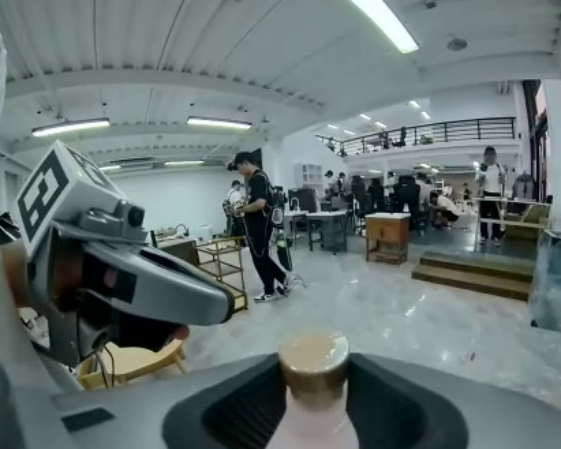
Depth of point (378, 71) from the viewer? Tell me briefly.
About 2.4 m.
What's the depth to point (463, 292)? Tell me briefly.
It's roughly 1.6 m from the lens.
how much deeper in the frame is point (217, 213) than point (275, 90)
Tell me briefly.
Roughly 3.2 m.
